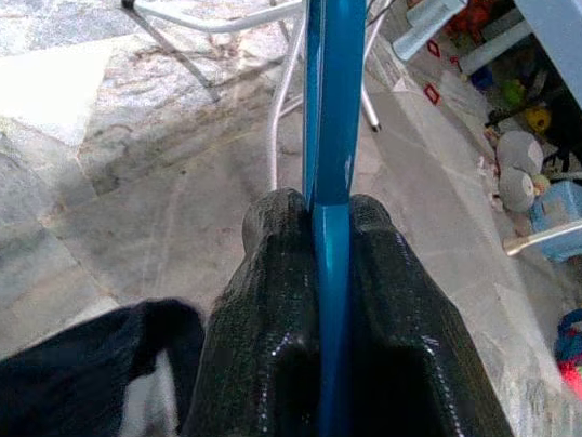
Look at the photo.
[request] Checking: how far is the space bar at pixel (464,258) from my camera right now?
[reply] The camera can't see the space bar from here.
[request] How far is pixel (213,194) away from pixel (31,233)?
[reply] The distance is about 37.4 centimeters.
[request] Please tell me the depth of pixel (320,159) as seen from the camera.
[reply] 7.0 centimeters from the camera.
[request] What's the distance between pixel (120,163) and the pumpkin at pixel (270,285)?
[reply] I don't see the pumpkin anywhere in the frame.
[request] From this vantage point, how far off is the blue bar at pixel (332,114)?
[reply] I'd say 6.8 centimeters.
